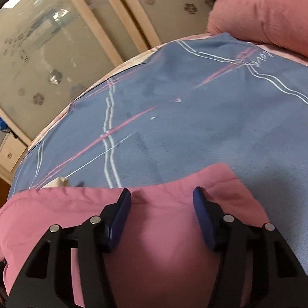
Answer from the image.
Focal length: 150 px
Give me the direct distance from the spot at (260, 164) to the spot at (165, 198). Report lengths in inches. Around 4 inches
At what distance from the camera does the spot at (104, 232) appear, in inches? Around 3 inches
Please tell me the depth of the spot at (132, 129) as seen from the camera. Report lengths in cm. Around 22 centimetres
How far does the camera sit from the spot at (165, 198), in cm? Around 13 centimetres
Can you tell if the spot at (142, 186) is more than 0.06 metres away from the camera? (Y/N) Y
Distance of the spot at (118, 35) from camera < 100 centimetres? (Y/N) Y
